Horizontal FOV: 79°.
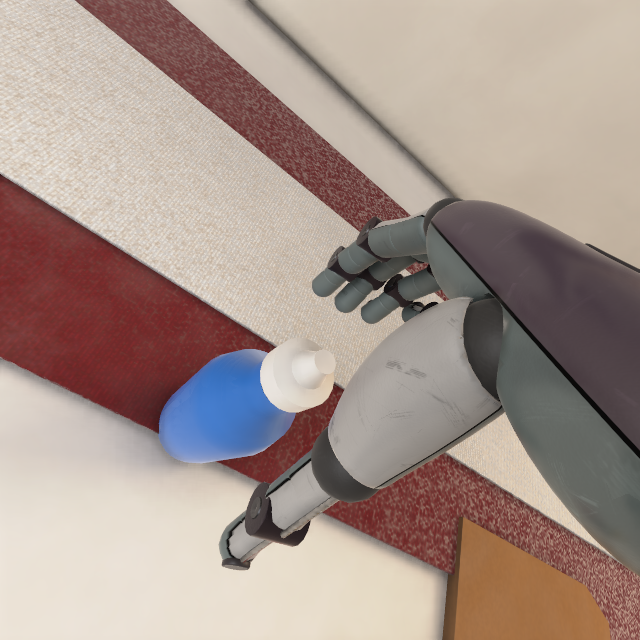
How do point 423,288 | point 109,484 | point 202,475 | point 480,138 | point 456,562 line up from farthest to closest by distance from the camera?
1. point 480,138
2. point 456,562
3. point 202,475
4. point 109,484
5. point 423,288

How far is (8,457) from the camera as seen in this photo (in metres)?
0.26

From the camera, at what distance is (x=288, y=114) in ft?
1.77

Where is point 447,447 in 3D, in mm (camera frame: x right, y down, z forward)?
(30, 30, 90)

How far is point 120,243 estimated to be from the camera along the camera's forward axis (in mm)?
334

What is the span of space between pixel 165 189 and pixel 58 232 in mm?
105

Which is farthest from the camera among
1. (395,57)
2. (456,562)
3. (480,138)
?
(480,138)

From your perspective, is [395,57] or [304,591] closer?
[304,591]

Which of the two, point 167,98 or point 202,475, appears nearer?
point 202,475

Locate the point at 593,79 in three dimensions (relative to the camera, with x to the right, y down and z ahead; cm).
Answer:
(38.2, -33.6, 54.2)

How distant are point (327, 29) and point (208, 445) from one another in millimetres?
633

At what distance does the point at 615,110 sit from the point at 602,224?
0.674 ft

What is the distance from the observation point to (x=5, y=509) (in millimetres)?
245

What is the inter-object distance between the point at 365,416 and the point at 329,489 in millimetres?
28

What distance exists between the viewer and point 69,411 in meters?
0.28

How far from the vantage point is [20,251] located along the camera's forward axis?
0.29 m

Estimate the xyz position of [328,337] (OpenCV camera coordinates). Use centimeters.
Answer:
(0.9, 1.9, 42.7)

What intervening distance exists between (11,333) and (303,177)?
0.36m

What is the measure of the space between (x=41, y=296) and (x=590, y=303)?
0.34 metres

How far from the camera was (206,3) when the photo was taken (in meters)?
0.54

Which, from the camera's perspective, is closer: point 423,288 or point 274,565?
point 423,288

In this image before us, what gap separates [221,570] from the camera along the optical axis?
11.84 inches

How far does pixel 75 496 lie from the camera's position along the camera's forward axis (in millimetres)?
267
